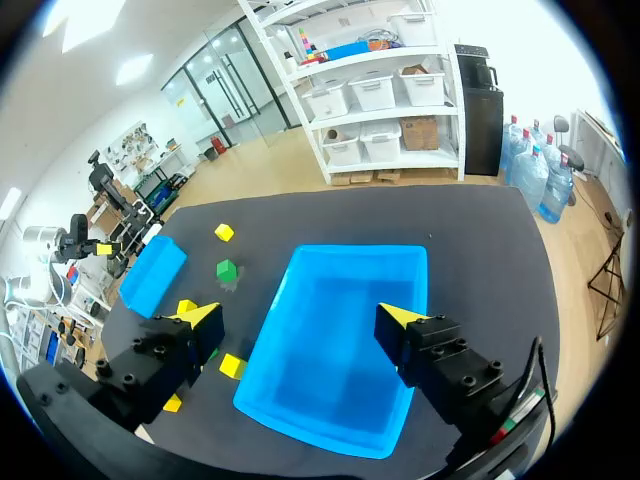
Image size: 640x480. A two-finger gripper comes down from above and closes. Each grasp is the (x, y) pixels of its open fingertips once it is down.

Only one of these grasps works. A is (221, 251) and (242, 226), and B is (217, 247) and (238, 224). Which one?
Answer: B

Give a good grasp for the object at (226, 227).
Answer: [[216, 241], [236, 228]]

